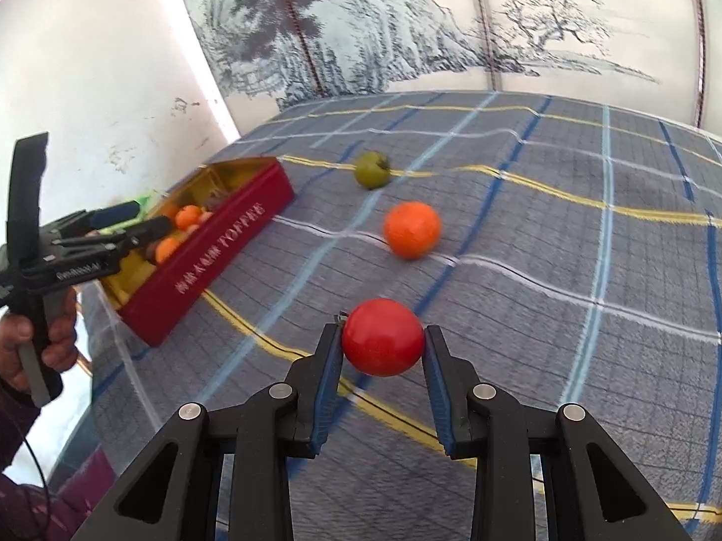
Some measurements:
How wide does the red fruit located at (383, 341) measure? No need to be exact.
0.03 metres, roughly.
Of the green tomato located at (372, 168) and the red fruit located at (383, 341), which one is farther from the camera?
The green tomato is deeper.
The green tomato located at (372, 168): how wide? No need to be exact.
The green tomato located at (372, 168): about 0.04 metres.
